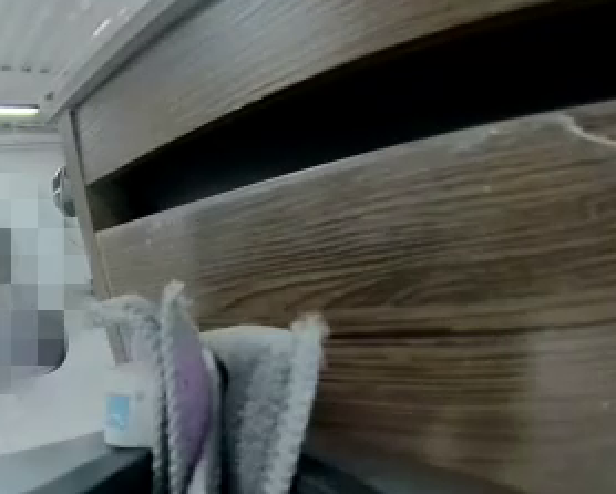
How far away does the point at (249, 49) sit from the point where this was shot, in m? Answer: Roughly 0.115 meters from the viewpoint.
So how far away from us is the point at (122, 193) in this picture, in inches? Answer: The depth is 6.7 inches.
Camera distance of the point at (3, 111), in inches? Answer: Close to 100.1 inches.
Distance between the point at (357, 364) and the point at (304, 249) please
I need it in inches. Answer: Around 1.9 inches, point to point.
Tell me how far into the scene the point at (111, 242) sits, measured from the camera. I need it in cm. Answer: Maybe 17.2 centimeters.
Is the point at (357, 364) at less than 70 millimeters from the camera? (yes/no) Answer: no
